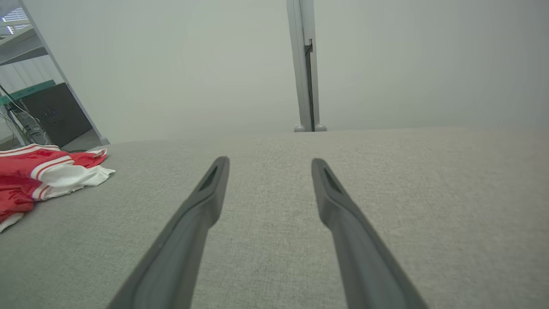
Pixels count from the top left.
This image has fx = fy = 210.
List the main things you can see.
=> gripper fingers, red and white cloth, grey surface, pale panels, metal post
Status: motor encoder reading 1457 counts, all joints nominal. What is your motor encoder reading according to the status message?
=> The motor encoder reading is 1457 counts.
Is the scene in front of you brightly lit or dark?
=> The scene is evenly lit and fairly bright.
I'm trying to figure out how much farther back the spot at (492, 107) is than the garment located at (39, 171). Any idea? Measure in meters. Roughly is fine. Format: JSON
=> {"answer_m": 0.21}
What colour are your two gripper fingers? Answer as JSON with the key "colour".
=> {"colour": "grey"}
